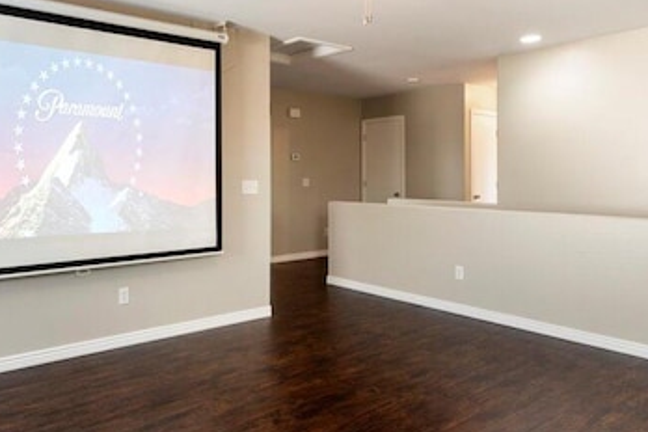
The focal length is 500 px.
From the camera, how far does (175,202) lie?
3.82 meters

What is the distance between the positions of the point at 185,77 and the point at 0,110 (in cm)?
136

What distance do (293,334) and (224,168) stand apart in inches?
58.6

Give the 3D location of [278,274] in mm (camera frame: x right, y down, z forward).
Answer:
(-635, 745, 6568)

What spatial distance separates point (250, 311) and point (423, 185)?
3985 millimetres

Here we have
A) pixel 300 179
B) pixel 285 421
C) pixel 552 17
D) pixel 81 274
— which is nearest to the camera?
pixel 285 421

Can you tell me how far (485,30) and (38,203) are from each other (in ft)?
12.6

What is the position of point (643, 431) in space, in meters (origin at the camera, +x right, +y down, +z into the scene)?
(1.57, 1.06, 2.82)

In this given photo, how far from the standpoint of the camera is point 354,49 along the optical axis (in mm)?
5012

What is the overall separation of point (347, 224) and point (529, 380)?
9.30ft

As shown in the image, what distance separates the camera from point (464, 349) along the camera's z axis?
397 centimetres

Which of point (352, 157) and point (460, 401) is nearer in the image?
point (460, 401)

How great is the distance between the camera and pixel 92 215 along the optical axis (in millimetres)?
3380

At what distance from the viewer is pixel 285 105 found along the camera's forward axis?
731cm

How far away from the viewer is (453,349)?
396cm

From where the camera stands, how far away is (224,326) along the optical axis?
4.28m

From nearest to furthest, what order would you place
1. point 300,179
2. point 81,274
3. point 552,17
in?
point 81,274 < point 552,17 < point 300,179

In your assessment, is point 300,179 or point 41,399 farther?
point 300,179

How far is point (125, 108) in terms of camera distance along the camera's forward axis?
346 centimetres

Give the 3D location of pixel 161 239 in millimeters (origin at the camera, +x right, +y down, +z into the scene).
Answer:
(-1276, 174, 3771)

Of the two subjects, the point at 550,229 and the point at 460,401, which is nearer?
the point at 460,401

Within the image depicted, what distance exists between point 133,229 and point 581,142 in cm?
418

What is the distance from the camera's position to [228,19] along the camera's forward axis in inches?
155
